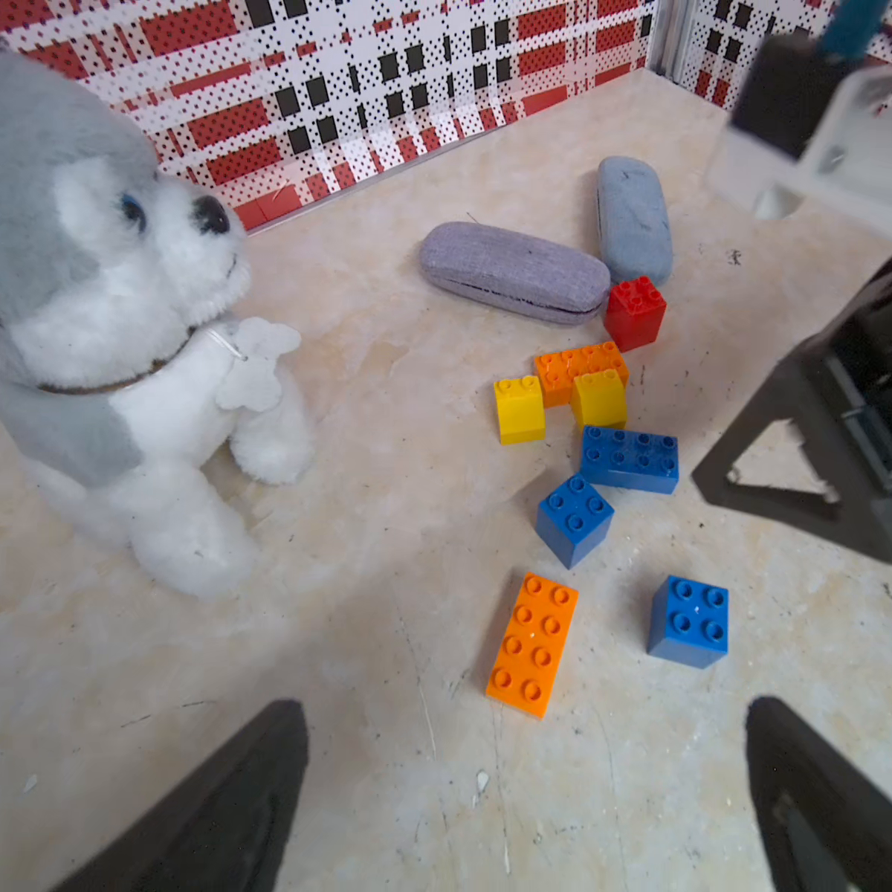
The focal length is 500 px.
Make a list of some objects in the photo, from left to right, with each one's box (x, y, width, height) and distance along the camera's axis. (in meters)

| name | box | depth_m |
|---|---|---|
| gray fabric pouch | [420, 222, 191, 103] | 0.388 |
| orange toy brick | [486, 573, 93, 147] | 0.260 |
| yellow toy brick | [495, 375, 51, 70] | 0.340 |
| orange toy brick | [535, 341, 95, 67] | 0.363 |
| blue toy brick | [536, 475, 79, 94] | 0.288 |
| yellow toy brick | [572, 369, 55, 60] | 0.344 |
| blue toy brick | [580, 427, 99, 67] | 0.324 |
| blue toy brick | [598, 157, 75, 128] | 0.418 |
| red toy brick | [604, 277, 62, 76] | 0.373 |
| blue toy brick | [648, 576, 81, 92] | 0.252 |

